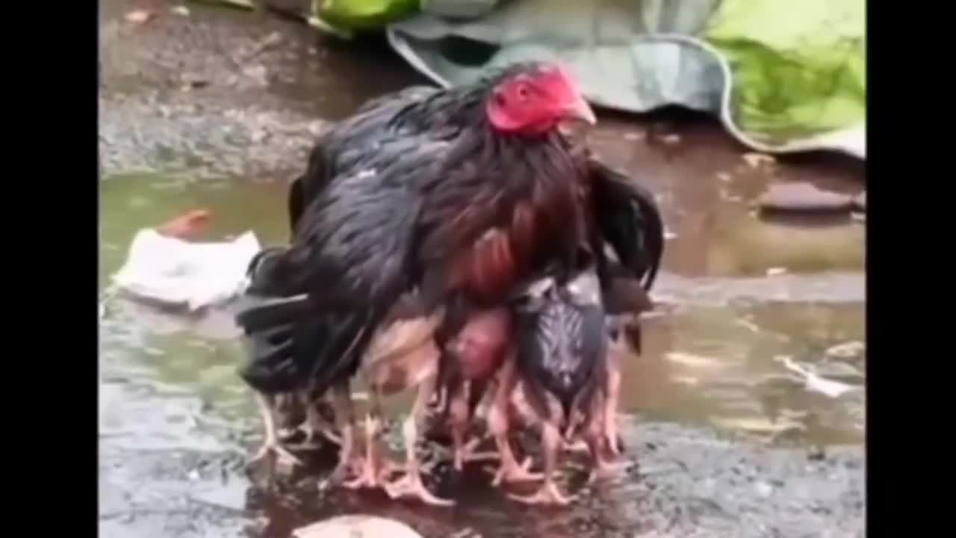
Query: How long is the rock located at (803, 199) please? Reply in plain English.
Result: Around 0.10 m, longest side.
Query: Give the 3D distance separating the rock located at (803, 199) and the crumpled plastic located at (187, 269). Reply in plain English.
Result: It's about 0.69 m.
